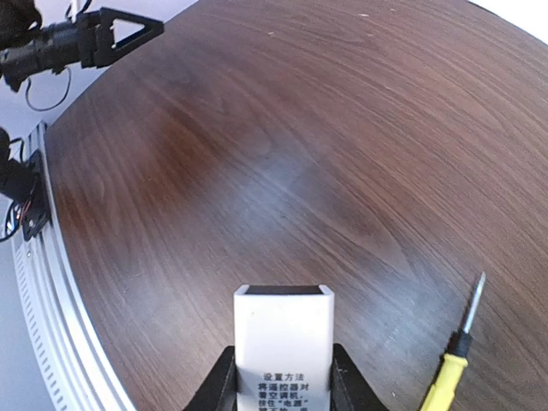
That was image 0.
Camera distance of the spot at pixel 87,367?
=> The depth is 232 mm.
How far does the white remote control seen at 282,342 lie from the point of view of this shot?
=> Around 74 mm.
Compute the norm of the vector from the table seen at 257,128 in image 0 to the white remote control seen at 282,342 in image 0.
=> 257 mm
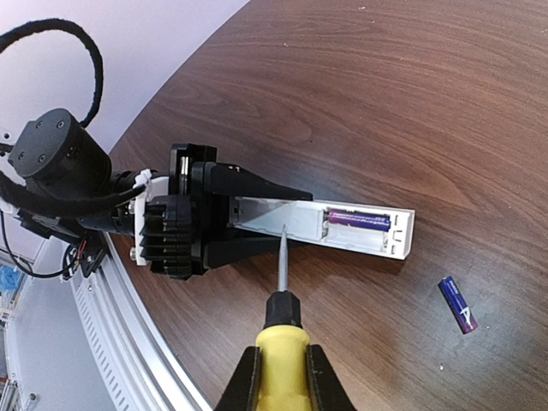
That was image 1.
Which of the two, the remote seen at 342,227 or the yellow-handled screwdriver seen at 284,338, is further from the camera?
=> The farther one is the remote.
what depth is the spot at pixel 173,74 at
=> 574 mm from the camera.
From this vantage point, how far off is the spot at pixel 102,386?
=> About 279 mm from the camera.
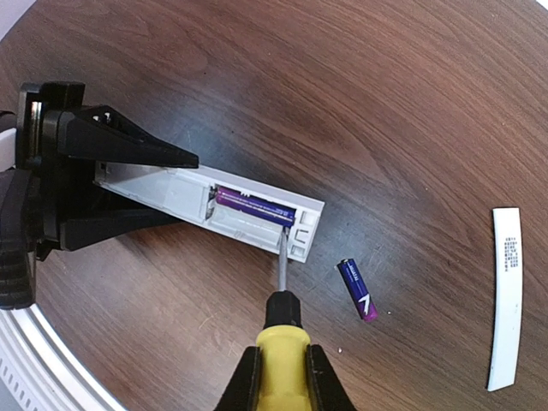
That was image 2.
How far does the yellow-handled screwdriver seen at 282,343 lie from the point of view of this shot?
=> Somewhere near 86 mm.
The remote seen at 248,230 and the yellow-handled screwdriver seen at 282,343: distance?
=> About 78 mm.
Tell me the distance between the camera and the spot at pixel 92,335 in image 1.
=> About 329 mm.
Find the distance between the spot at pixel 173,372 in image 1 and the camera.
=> The spot at pixel 173,372 in image 1 sits about 249 mm away.
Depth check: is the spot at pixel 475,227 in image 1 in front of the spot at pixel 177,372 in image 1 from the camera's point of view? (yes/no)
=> yes
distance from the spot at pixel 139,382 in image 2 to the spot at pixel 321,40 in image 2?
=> It's about 324 mm.
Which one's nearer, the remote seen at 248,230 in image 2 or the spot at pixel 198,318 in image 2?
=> The remote seen at 248,230 in image 2, I think.
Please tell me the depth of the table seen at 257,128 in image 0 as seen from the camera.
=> About 301 mm.
